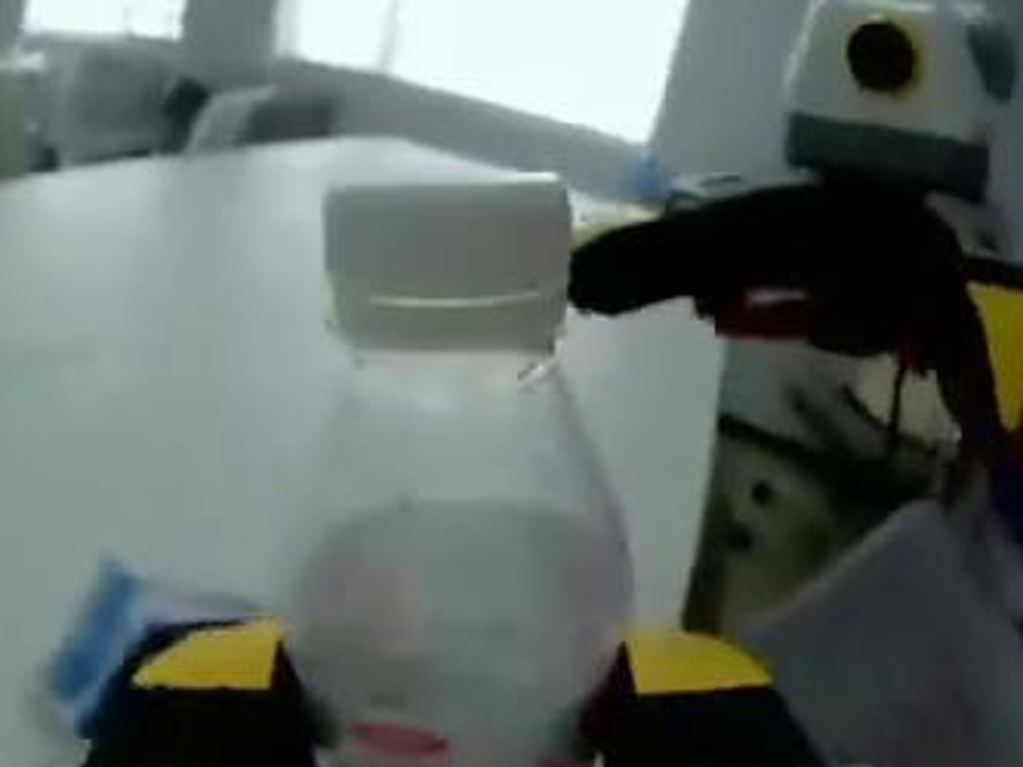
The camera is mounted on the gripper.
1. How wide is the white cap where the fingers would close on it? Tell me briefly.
The width across the white cap works out to 1.8 centimeters.
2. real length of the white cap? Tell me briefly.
The object referred to as the white cap is roughly 2.8 centimeters long.
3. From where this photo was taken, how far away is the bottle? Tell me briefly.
From the viewpoint of this photo, the bottle is 7.5 centimeters away.
